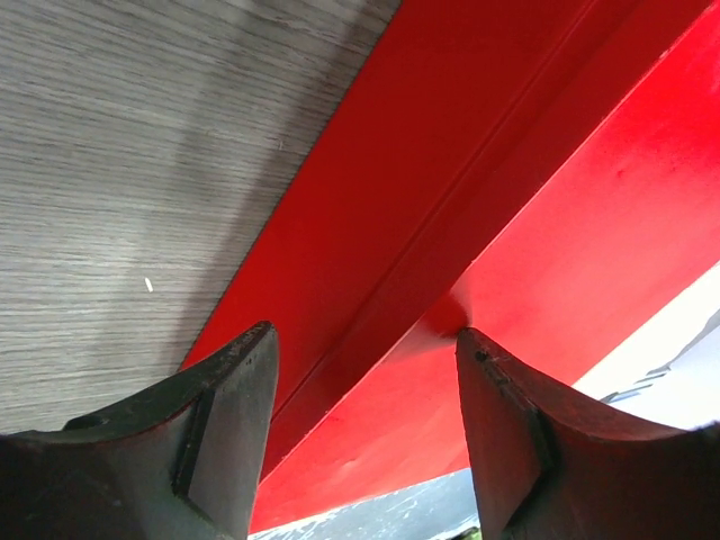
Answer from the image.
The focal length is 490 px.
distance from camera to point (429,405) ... 19.2cm
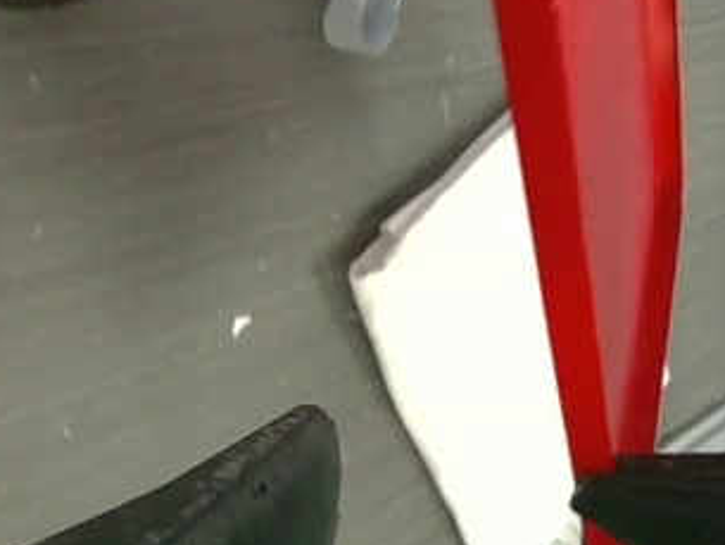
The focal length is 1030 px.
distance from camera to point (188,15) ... 42.8cm
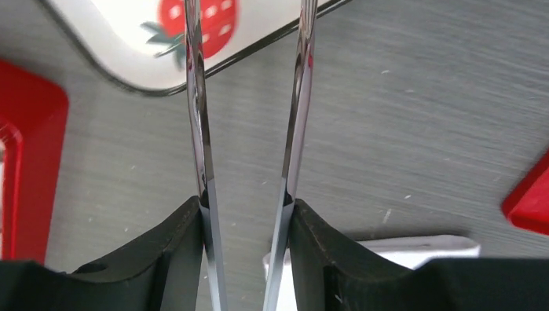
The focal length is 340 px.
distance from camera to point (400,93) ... 22.6cm
